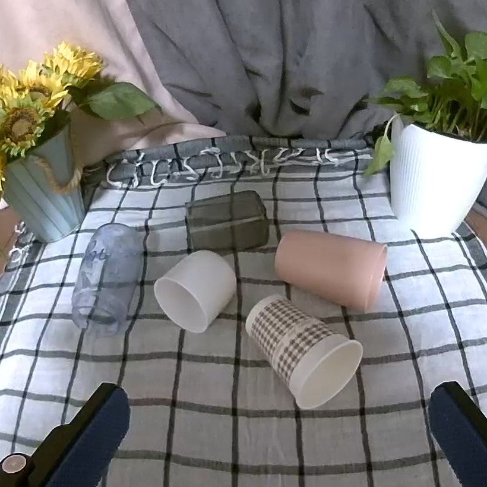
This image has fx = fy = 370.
The dark grey square cup at 226,225 is where the white plant pot at 440,182 has to end up. Which way does it move, left or right?
[A] left [B] right
A
The checked paper cup at 303,350 is fixed in place; which horizontal direction should the dark grey square cup at 226,225 be shifted to reach it?
[A] right [B] left
A
Which way, up or down in the image, would the checked cloth at 249,466 have to slide to end up at the pink cup at 329,266?
[A] down [B] up
B
Is the checked paper cup at 303,350 less than 24 millimeters wide from edge to edge?
[A] No [B] Yes
A
